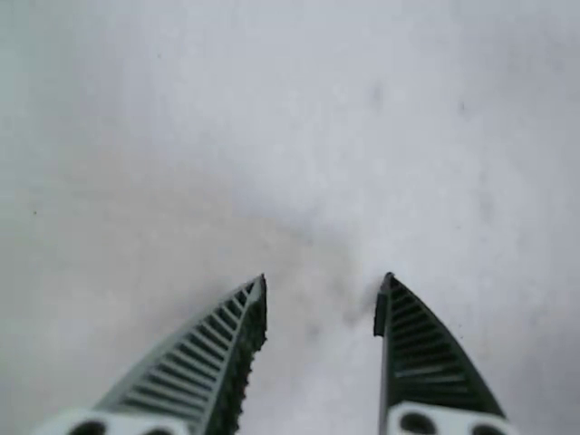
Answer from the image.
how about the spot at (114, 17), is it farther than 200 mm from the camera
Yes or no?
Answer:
no
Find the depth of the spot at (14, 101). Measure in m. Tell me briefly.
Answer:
The estimated depth of the spot at (14, 101) from the camera is 0.139 m.
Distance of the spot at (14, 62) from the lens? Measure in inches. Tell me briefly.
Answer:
The estimated depth of the spot at (14, 62) from the camera is 5.4 in.
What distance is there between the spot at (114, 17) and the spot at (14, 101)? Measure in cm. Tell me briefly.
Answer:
The distance from the spot at (114, 17) to the spot at (14, 101) is 4.4 cm.
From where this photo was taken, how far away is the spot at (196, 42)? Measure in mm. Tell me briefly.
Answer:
Measured from the camera, the spot at (196, 42) is 138 mm away.
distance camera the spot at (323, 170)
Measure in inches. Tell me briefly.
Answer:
Seen from the camera, the spot at (323, 170) lies at a depth of 5.5 in.
